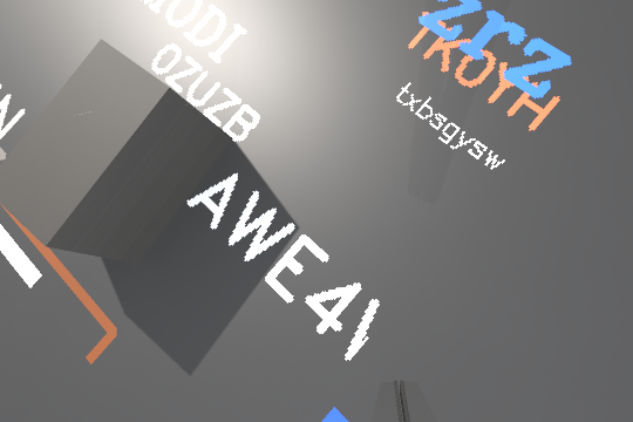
**Question:** How much higher or lower than the tool line is the block near x=108, y=161, as seen by the wrist camera? Report lengths in inches. No need to be exact. Use signs: + is down.
**Answer:** -2

**Question:** Please find the distance between the point at x=90, y=154 and the gripper's fingertips. Report lengths in inches. No need to be exact.
**Answer:** 5

**Question:** How big is the sideways gap from the hand to the block near x=108, y=161, and which way? Report lengths in inches. No need to be exact. Use signs: + is right.
**Answer:** -3

**Question:** left or right of the jaws: the point at x=497, y=403
**Answer:** right

